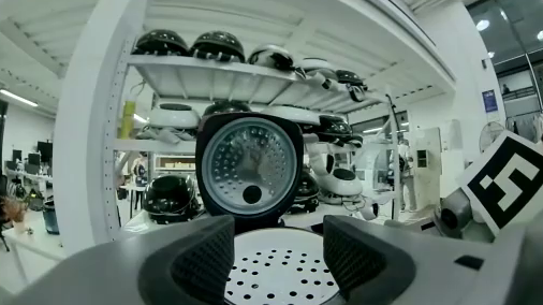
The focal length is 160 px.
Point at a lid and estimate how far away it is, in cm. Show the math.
Pixel: (248, 166)
Edge pixels: (195, 168), (302, 168)
Apparent size = 302 - 195 = 107 px
Actual size ≈ 26.0 cm
Distance from the camera = focal length × actual size / apparent size = 160 × 26.0 / 107 = 38.9 cm
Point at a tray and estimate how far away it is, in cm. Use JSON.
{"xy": [282, 272], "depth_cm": 25.2}
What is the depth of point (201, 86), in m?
1.033
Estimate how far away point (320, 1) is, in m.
1.119
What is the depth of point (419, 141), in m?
3.166
